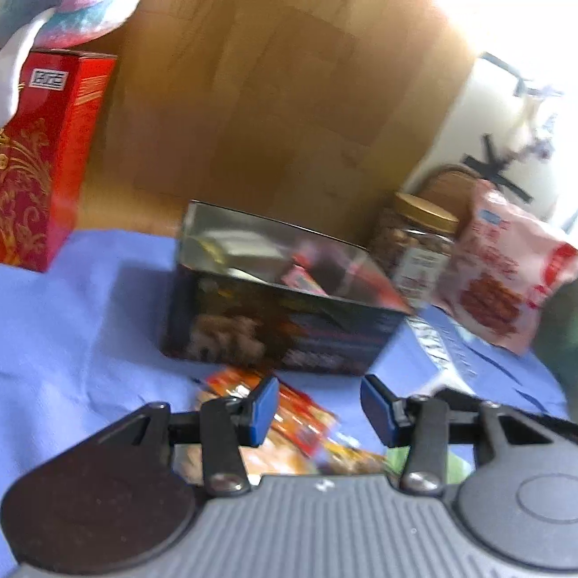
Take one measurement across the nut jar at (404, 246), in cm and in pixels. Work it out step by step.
True size ≈ 10.4 cm
Edges: (375, 233), (445, 265)
Size in the image = √((445 - 375)² + (265 - 233)²) = 77 px
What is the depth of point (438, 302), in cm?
54.2
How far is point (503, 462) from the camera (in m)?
0.06
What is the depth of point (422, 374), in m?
0.37
